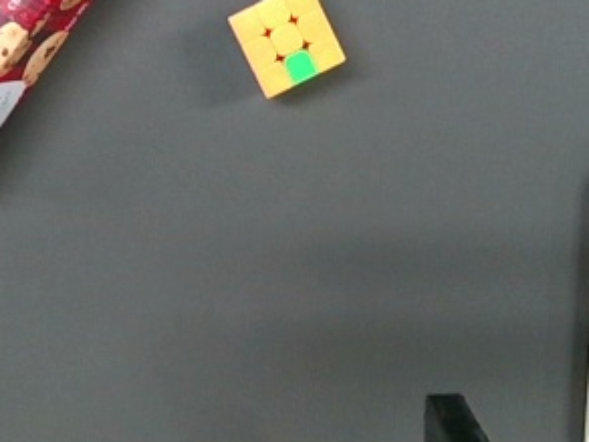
**Question:** Q: distance between the spot at (134,154) and the spot at (503,57) (m)? Roughly is fine.
**Answer:** 0.27 metres

**Question:** Find the distance between the spot at (323,29) and the camera. In m, please. Roughly is fine.
**Answer:** 0.48 metres

**Question:** I want to know how far the spot at (134,154) is from the camera. In m, please. Roughly is fine.
**Answer:** 0.54 metres

